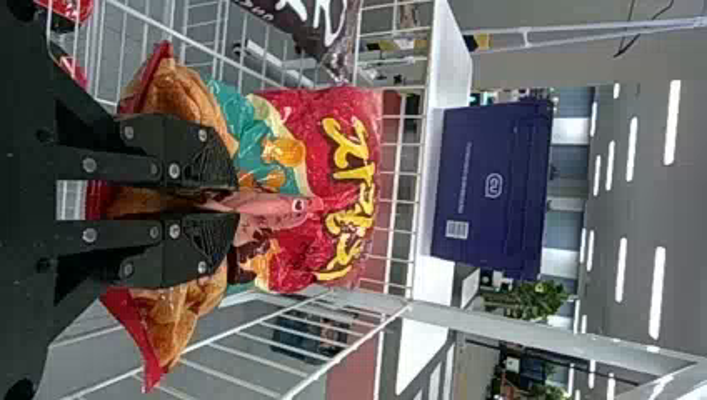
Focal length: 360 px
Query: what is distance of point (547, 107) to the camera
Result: It's about 1035 mm away.
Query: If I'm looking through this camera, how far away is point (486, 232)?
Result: 1089 mm.
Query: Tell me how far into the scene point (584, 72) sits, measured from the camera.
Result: Roughly 2116 mm from the viewpoint.
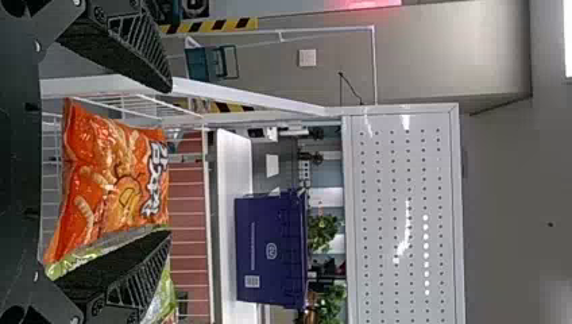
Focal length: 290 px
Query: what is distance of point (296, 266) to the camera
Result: It's about 1343 mm away.
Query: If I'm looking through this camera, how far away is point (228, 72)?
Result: 2034 mm.
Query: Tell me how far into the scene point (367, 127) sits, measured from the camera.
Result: Roughly 475 mm from the viewpoint.
